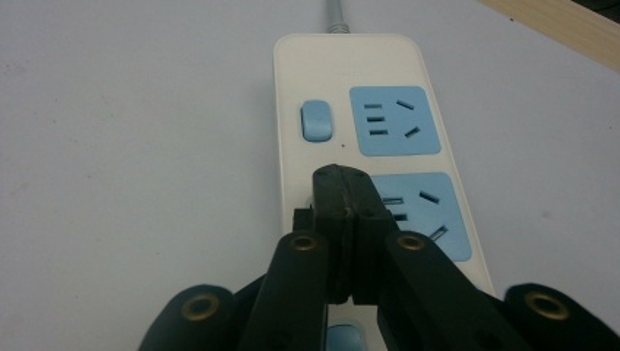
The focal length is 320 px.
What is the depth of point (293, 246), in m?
0.07
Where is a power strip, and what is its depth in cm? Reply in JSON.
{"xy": [360, 122], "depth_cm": 12.9}
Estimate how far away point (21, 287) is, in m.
0.12
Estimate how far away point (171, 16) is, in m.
0.19
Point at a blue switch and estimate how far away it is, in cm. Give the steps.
Pixel: (318, 129)
Edges: (301, 122), (330, 119)
Size in pixels = √((330 − 301)² + (122 − 119)²) = 29 px
Physical size ≈ 1.2 cm
Depth = focal length × physical size ÷ size in pixels = 320 × 1.2 ÷ 29 = 13.2 cm
